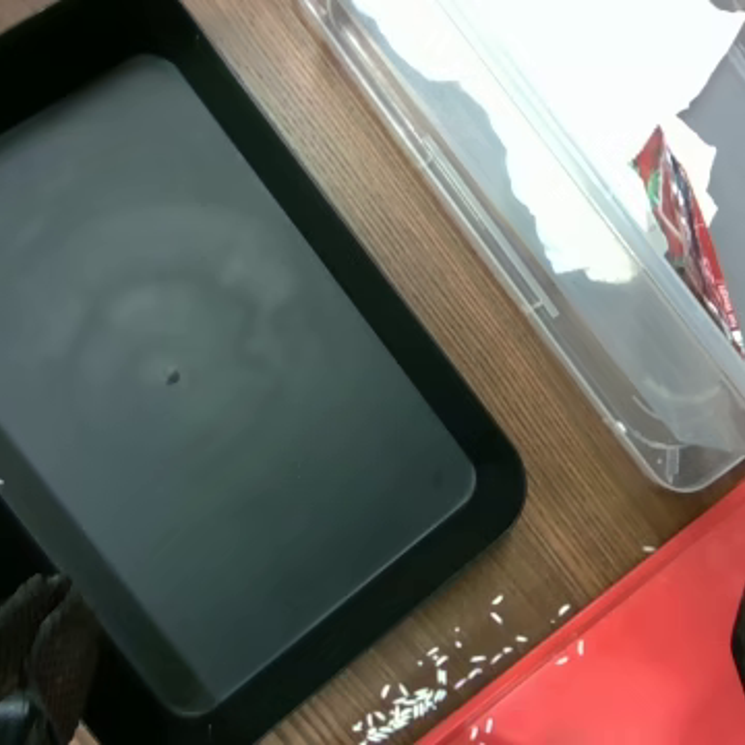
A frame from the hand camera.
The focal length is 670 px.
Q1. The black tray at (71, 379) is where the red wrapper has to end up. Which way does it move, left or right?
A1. Left.

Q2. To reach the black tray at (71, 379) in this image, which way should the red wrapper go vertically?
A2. Down.

